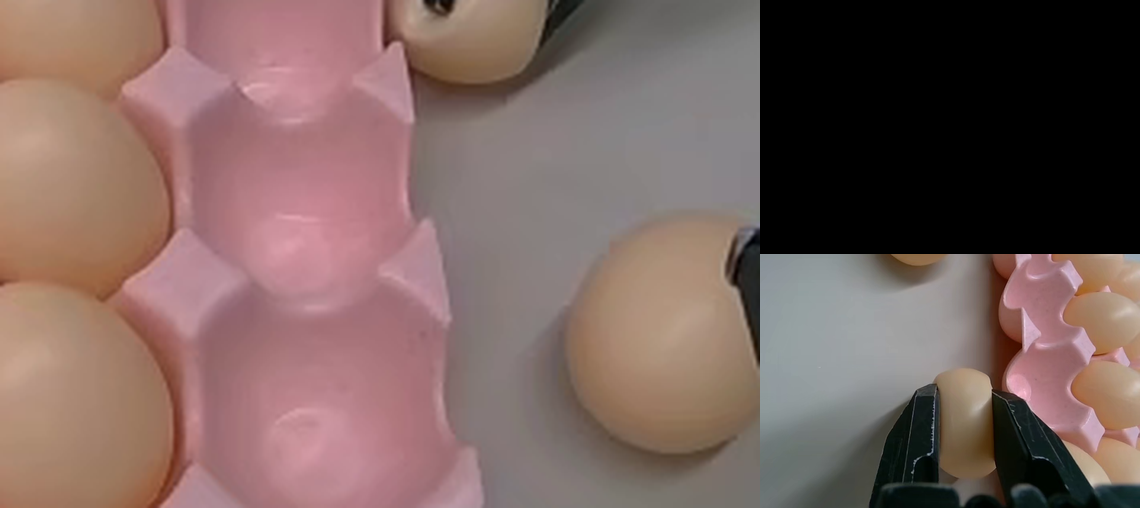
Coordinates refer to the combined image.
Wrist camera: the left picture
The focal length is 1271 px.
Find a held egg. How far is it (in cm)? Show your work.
Location: (482, 14)
Opposite edges: (389, 2), (547, 2)
Apparent size = 547 - 389 = 158 px
True size ~ 3.3 cm
Distance from the camera = focal length * true size / apparent size = 1271 * 3.3 / 158 = 26.5 cm
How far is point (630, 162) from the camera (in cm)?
27.3
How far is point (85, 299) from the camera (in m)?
0.210
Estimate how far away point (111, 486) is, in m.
0.200
